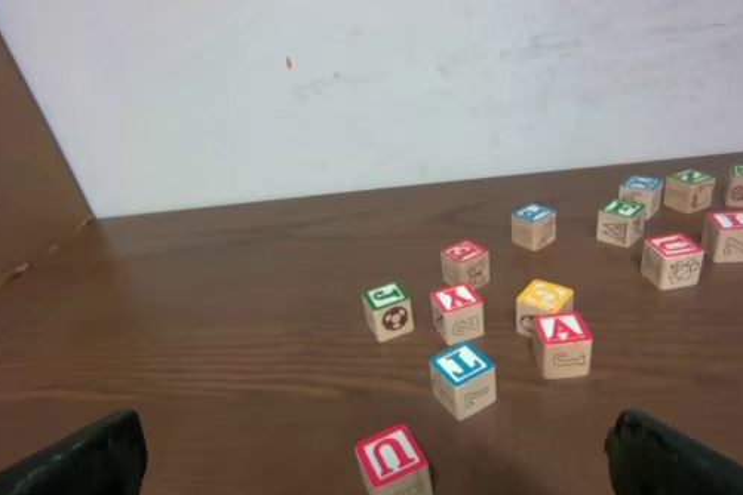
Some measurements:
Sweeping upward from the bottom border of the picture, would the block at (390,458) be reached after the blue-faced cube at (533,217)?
no
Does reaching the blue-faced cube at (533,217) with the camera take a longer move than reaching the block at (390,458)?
yes
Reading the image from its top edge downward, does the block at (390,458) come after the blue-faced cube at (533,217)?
yes
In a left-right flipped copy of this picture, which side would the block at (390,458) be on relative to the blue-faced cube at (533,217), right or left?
right
